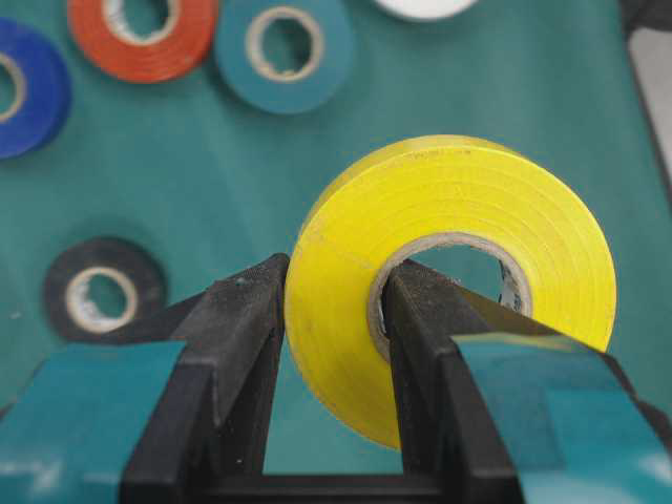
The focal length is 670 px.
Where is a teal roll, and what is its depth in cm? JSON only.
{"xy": [276, 91], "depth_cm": 35.0}
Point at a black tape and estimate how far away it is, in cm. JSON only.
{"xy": [118, 254], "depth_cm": 36.7}
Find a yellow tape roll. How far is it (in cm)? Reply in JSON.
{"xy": [423, 193], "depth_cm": 12.9}
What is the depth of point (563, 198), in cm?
12.7
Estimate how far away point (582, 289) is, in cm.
13.3
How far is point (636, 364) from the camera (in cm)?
39.5
